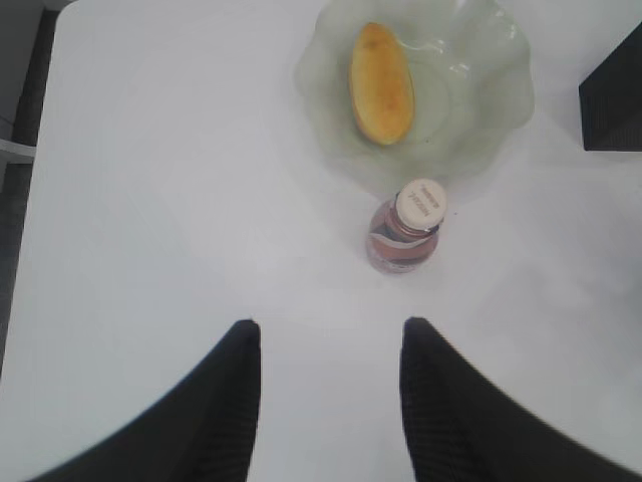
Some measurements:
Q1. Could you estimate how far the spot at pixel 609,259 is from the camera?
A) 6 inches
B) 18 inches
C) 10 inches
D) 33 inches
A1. B)

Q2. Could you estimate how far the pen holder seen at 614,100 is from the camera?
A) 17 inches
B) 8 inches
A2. A)

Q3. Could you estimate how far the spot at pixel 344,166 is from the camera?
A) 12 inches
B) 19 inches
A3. B)

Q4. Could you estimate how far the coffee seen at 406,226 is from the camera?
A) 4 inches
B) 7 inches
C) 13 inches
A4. C)

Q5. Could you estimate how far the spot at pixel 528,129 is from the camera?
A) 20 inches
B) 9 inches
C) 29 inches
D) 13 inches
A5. A)

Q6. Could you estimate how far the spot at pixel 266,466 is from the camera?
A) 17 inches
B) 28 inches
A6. A)

